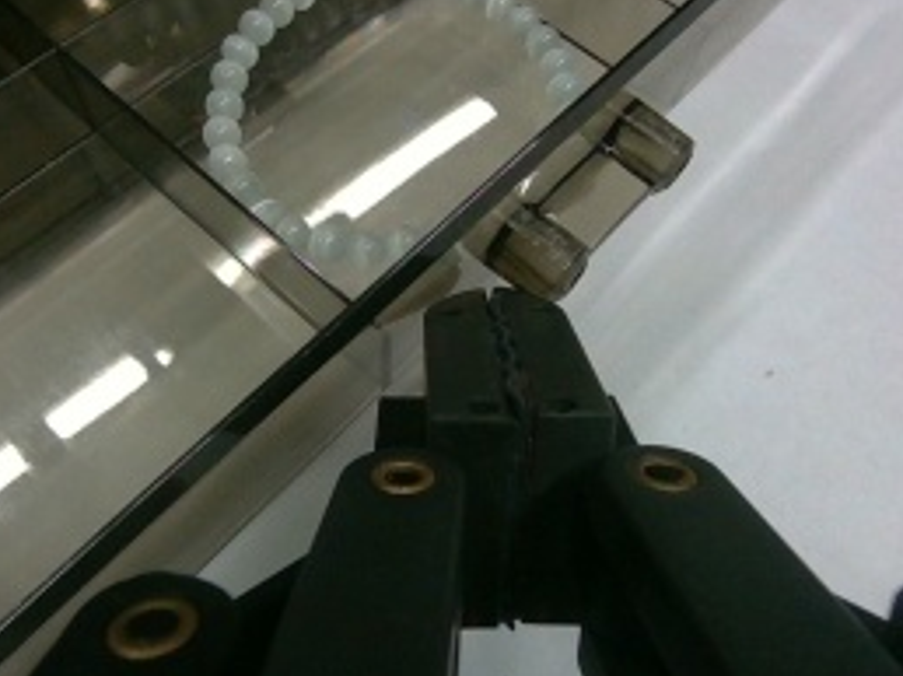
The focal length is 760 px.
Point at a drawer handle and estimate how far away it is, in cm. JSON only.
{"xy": [586, 201], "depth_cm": 9.5}
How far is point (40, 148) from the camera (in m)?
0.143
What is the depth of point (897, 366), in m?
0.136
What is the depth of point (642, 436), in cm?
13.2
